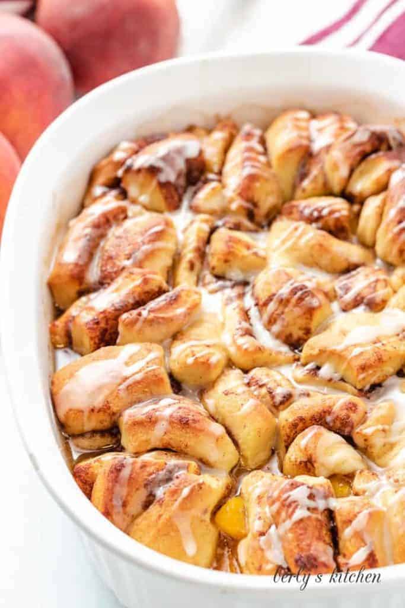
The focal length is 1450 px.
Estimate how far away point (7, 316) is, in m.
0.533
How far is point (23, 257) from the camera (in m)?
0.561
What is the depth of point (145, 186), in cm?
59.9
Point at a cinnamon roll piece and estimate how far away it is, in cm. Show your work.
Pixel: (177, 431)
Edges: (122, 415), (237, 453)
Span in pixels = sqrt((237 - 122)^2 + (453 - 415)^2) = 121 px
Actual span: about 4.2 cm
Depth = focal length * actual span / span in pixels = 1450 * 4.2 / 121 = 50.3 cm
